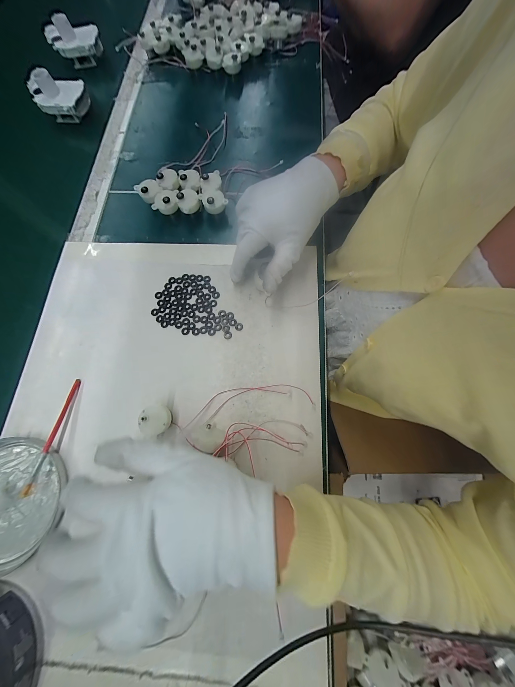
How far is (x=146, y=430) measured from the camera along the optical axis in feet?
0.77

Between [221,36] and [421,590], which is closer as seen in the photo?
[421,590]

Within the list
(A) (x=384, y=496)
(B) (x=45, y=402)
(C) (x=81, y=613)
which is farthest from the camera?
(A) (x=384, y=496)

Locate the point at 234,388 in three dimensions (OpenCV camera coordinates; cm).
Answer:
(-2.8, 5.6, 27.0)

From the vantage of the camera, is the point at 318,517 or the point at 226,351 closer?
the point at 318,517

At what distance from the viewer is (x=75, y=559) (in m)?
0.14

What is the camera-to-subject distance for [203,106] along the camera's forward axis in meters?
0.39

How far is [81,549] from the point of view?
0.477 feet

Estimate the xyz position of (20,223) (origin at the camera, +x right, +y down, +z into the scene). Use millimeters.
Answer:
(-724, -368, 666)

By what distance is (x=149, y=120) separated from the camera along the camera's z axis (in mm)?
385

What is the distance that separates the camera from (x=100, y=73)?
0.44 meters

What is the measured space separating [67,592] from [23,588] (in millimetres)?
172

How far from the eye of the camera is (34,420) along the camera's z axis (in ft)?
0.88

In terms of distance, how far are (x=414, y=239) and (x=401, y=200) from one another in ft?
0.12

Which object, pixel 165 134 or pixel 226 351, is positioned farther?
pixel 165 134

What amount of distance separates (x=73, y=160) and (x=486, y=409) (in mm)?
1022

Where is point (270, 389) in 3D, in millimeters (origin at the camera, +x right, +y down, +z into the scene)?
(16, 56, 264)

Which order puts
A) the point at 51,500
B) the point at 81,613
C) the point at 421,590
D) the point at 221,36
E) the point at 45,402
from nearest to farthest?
the point at 81,613 → the point at 421,590 → the point at 51,500 → the point at 45,402 → the point at 221,36

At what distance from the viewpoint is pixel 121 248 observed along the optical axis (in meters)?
0.33

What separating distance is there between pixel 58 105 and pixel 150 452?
0.58 metres

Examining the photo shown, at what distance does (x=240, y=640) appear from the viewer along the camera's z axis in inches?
8.27

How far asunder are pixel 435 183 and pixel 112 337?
364 mm

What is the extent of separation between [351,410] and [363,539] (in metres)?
0.22
